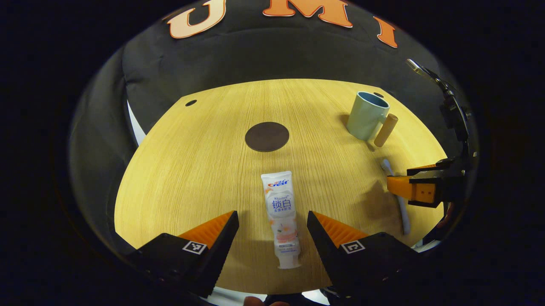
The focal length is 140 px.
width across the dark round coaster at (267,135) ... 9.3 cm
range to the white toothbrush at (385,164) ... 19.5 cm
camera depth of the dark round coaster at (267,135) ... 28.6 cm
